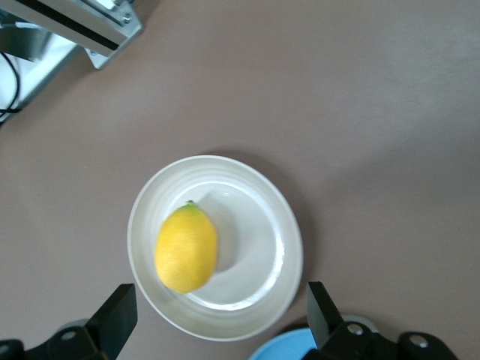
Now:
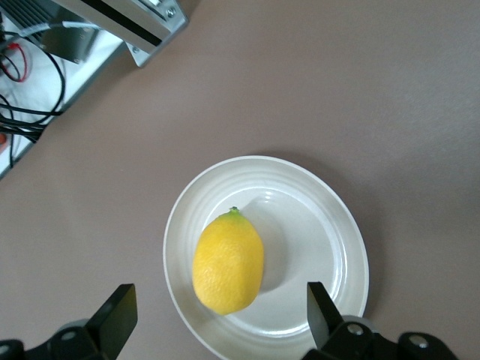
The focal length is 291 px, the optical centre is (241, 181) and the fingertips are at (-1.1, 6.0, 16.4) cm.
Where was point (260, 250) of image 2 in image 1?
[214, 237]
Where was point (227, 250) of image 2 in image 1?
[184, 238]
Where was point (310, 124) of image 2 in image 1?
[255, 126]
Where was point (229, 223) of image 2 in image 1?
[186, 215]
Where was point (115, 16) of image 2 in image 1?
[66, 22]
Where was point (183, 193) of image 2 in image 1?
[144, 189]
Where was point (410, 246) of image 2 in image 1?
[337, 228]
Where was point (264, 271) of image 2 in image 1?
[218, 255]
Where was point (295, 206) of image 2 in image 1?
[244, 198]
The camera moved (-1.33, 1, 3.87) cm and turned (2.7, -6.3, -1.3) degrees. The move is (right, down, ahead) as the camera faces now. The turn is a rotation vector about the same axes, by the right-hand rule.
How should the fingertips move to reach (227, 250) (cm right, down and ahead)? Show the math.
In image 1: (184, 238)
Lens distortion: small
Corrected for the turn = (184, 238) rotated by (-2.7, 6.3, 1.3) degrees = (215, 250)
Parallax in x = 215 - 227 = -12 px
Pixels from centre = 215 - 241 = -26 px
Depth = (focal length * move right - pixels from centre * move ahead) / parallax = (291 * (-1.33) - (-26) * 3.87) / (-12) = (-387.03 - (-100.62)) / (-12) = -286.41 / (-12) = 23.9 cm
Right of the camera = (x - centre x) * depth / focal length = (227 - 241) * 23.9 / 291 = -1.1 cm
Down from the camera = (y - centre y) * depth / focal length = (250 - 181) * 23.9 / 291 = 5.7 cm
Offset = (right, down, depth) - fingertips = (-1.1, 5.7, 23.9) - (-1.1, 6.0, 16.4) = (0.0, -0.3, 7.5) cm
Is that point where the fingertips would close? no
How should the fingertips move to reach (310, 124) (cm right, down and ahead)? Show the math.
In image 1: (255, 126)
Lens distortion: small
Corrected for the turn = (255, 126) rotated by (-2.7, 6.3, 1.3) degrees = (288, 140)
Parallax in x = 288 - 310 = -22 px
Pixels from centre = 288 - 241 = 47 px
Depth = (focal length * move right - pixels from centre * move ahead) / parallax = (291 * (-1.33) - 47 * 3.87) / (-22) = (-387.03 - 181.89) / (-22) = -568.92 / (-22) = 25.9 cm
Right of the camera = (x - centre x) * depth / focal length = (310 - 241) * 25.9 / 291 = 6.1 cm
Down from the camera = (y - centre y) * depth / focal length = (124 - 181) * 25.9 / 291 = -5.1 cm
Offset = (right, down, depth) - fingertips = (6.1, -5.1, 25.9) - (-1.1, 6.0, 16.4) = (7.2, -11.1, 9.5) cm
Is that point where the fingertips would close? no
